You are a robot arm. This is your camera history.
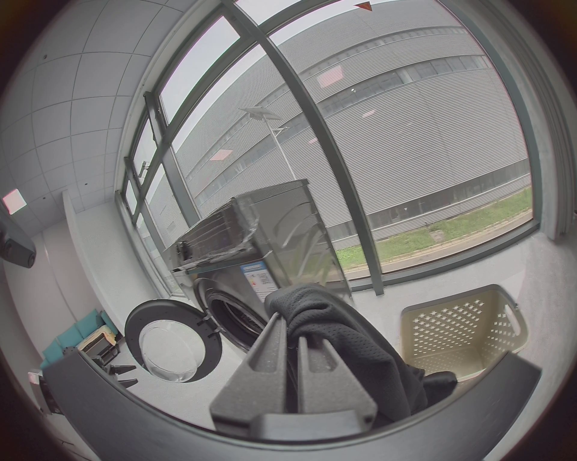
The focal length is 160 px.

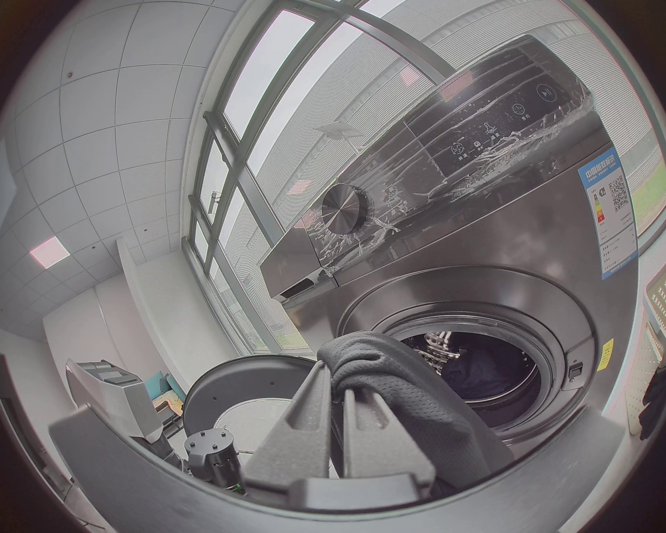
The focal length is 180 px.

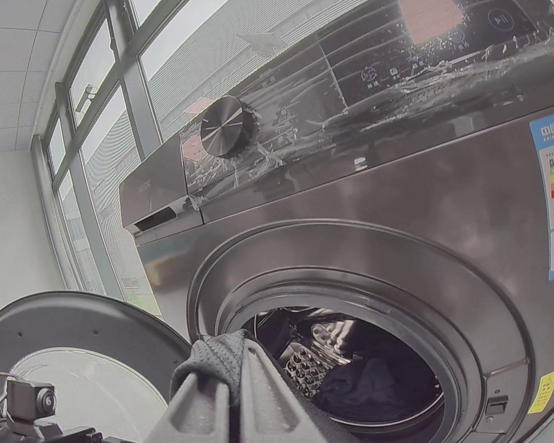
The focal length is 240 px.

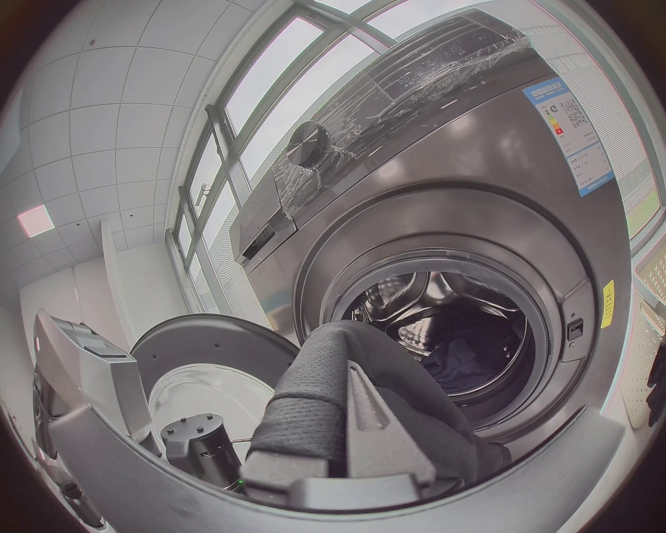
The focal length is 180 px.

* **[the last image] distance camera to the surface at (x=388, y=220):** 18.7 cm
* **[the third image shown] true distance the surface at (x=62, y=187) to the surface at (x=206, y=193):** 364.2 cm
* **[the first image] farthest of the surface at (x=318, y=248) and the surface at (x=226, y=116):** the surface at (x=226, y=116)
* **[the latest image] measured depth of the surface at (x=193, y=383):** 21.5 cm
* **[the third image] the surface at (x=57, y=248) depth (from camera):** 254.6 cm
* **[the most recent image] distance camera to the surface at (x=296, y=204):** 23.4 cm
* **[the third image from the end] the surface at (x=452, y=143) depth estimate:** 11.8 cm
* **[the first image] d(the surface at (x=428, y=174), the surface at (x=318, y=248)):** 79.2 cm
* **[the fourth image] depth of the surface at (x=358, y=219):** 20.4 cm
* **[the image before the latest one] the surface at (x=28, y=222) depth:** 236.0 cm
